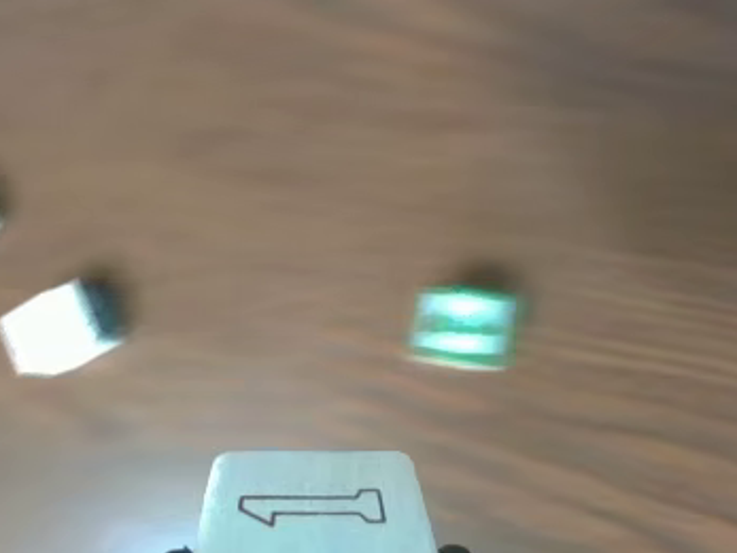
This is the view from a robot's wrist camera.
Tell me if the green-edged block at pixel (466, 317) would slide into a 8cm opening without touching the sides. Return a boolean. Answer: true
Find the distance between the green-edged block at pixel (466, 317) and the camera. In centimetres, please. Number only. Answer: 27.3
